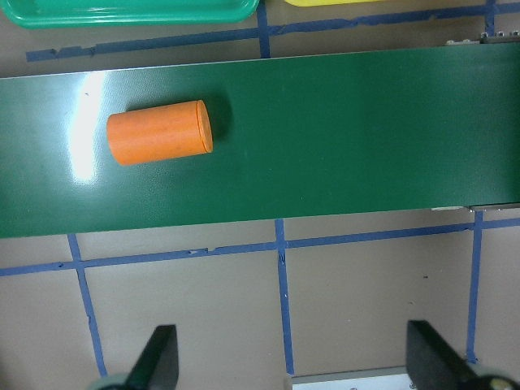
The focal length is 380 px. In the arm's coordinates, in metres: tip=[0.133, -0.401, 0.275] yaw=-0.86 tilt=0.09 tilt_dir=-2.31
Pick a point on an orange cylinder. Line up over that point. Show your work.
Orange cylinder: pixel (174, 130)
Spot straight below the gripper: (271, 212)
Error right in the image ≈ -0.081 m
Error up in the image ≈ 0.082 m
Image right, in the arm's axes = (cos(yaw), sin(yaw)) = (cos(-0.86), sin(-0.86)) = (0.652, -0.758)
Image up, in the arm's axes = (-sin(yaw), cos(yaw)) = (0.758, 0.652)
Move = error right * image right + error up * image up = -0.081 * (0.652, -0.758) + 0.082 * (0.758, 0.652) = (0.009, 0.115) m
New position = tip + move = (0.133, -0.401) + (0.009, 0.115) = (0.142, -0.286) m
Length of the move = sqrt(0.009^2 + 0.115^2) = 0.115 m
Already lined up (within 0.02 m)? 0.115 >= 0.02, so no
